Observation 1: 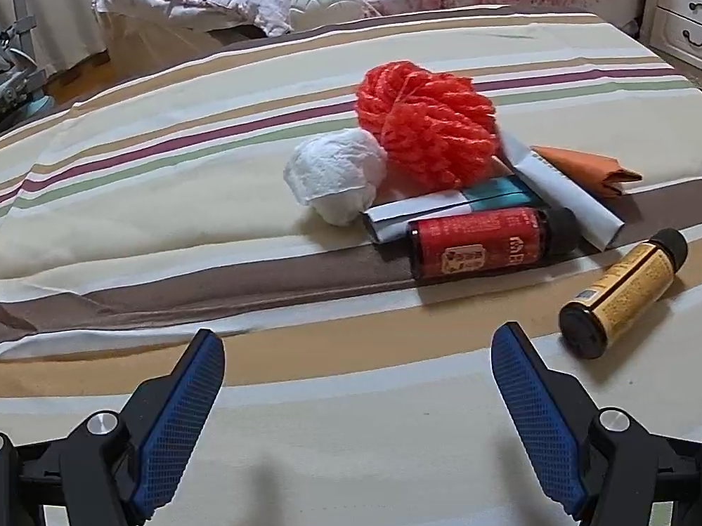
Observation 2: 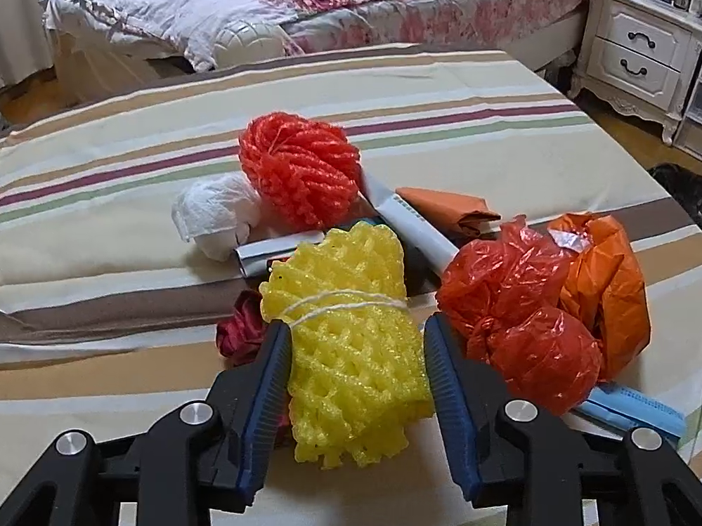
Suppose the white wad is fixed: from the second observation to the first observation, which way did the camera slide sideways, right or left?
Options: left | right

left

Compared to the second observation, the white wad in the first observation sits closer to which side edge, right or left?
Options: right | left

right

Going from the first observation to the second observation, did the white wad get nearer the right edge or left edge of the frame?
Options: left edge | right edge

left edge

